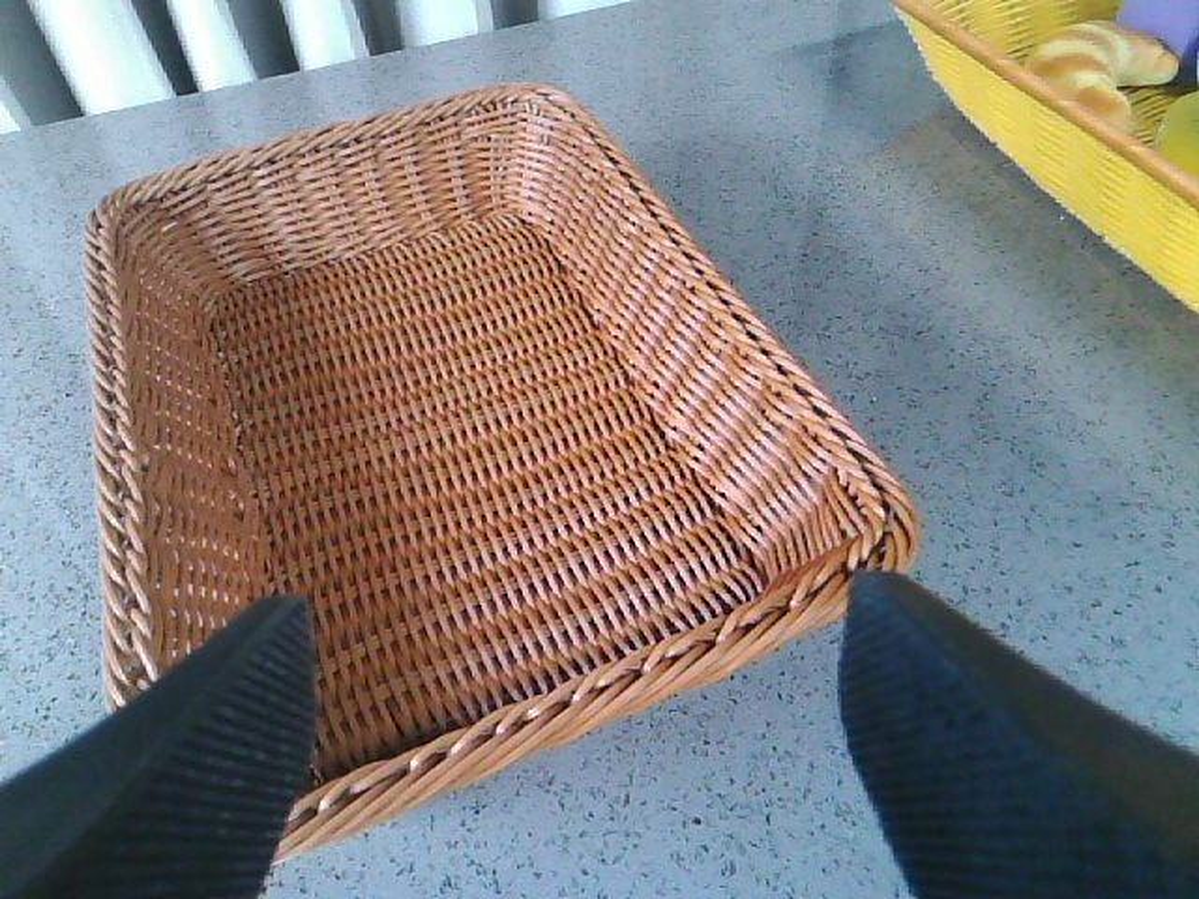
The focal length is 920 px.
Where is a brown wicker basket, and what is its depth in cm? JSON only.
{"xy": [450, 431], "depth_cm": 39.4}
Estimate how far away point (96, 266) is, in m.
0.399
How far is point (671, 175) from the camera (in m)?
0.543
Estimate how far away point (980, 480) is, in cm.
37.6
